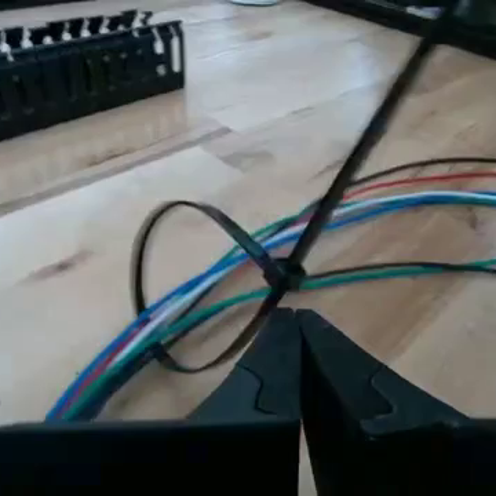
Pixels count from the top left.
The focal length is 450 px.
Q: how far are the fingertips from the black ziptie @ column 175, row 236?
roughly 0.120 m
